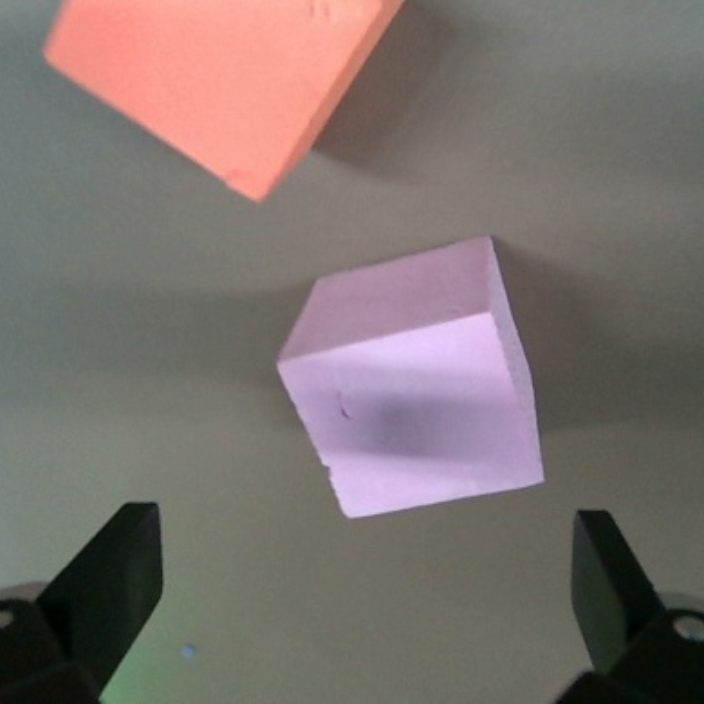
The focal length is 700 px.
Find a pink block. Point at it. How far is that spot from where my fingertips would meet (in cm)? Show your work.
Where the fingertips would meet: at (367, 543), depth ≈ 16.4 cm
Pink block: at (416, 381), depth ≈ 19.7 cm
Forward = object depth - fingertip depth = 19.7 - 16.4 = 3.3 cm
Right of the fingertips ≈ 1.2 cm
Down from the fingertips ≈ -3.3 cm
Total distance = √(forward² + right² + down²) = √(3.3² + 1.2² + (-3.3)²) = 4.8 cm
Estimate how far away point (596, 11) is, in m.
0.206
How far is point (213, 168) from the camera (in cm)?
17.5
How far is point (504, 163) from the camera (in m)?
0.227
